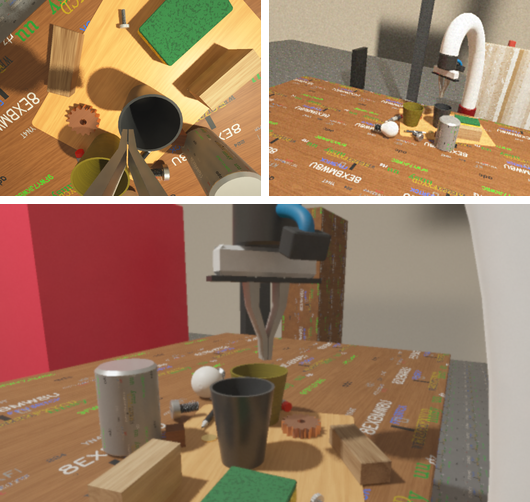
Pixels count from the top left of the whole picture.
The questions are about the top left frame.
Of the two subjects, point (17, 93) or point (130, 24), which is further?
point (17, 93)

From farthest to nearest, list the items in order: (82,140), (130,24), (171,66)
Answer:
(82,140), (171,66), (130,24)

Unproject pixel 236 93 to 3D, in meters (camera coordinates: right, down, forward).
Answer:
(0.194, -0.008, 0.248)

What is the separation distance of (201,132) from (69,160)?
0.903 feet

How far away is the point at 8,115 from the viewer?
252 mm

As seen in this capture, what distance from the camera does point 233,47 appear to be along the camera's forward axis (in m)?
0.220

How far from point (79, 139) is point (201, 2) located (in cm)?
29.8

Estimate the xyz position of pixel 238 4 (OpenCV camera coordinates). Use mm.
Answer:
(160, -138, 201)

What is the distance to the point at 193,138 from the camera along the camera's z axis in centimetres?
24.7

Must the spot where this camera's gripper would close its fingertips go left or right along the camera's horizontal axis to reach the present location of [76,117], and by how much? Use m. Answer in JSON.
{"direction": "left", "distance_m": 0.093}

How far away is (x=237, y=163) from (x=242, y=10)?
8.73 inches

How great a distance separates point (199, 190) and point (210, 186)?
19.1cm

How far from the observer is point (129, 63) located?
0.225 metres

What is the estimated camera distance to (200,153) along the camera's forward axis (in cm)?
21.6

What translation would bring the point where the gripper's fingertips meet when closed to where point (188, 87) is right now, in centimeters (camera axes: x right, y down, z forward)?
(10.4, -5.5, 11.2)

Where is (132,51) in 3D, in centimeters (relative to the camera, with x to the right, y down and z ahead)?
(0.3, -7.6, 21.9)

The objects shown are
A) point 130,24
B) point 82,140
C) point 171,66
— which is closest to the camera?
point 130,24

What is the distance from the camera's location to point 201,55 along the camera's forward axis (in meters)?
0.223

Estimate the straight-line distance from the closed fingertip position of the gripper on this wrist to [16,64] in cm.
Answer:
22.8

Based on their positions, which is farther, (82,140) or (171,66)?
(82,140)

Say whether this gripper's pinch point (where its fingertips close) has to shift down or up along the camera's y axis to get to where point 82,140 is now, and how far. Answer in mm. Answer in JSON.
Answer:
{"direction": "down", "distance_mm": 49}

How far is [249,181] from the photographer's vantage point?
169 millimetres

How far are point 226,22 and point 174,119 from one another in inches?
6.86

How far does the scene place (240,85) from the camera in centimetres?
19.4

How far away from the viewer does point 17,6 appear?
0.841 m

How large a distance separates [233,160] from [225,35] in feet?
0.612
